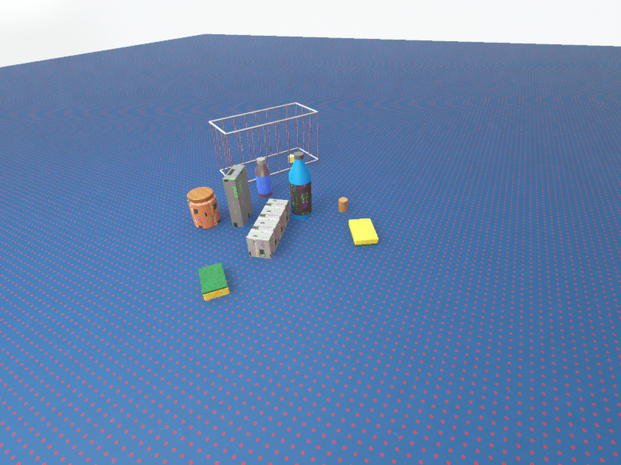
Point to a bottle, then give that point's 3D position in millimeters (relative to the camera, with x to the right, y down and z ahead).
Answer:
(300, 188), at (-30, -134, 970)

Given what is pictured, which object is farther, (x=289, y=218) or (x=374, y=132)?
(x=374, y=132)

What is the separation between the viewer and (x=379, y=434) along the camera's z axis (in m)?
0.54

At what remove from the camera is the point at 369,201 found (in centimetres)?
111.8

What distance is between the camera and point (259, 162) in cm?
108.4

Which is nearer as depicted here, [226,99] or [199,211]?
[199,211]

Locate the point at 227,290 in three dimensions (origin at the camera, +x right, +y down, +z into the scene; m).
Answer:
(-0.205, 0.142, 0.782)

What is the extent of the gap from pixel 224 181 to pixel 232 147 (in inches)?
26.94

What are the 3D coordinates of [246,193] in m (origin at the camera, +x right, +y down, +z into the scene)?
(-0.204, -0.125, 1.013)

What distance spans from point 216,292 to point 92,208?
2.287 feet

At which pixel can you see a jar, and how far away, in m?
(203,208), 0.963 m

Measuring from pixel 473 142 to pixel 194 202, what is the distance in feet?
4.21

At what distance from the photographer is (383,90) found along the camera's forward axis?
230.5 cm

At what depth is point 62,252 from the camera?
0.94 meters

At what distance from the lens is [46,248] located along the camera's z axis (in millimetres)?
960

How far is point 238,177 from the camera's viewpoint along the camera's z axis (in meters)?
0.94

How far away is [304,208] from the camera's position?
1016 millimetres

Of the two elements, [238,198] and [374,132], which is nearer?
[238,198]

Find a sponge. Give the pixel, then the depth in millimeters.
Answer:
(362, 232), 934 millimeters

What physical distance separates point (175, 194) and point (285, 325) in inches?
29.43
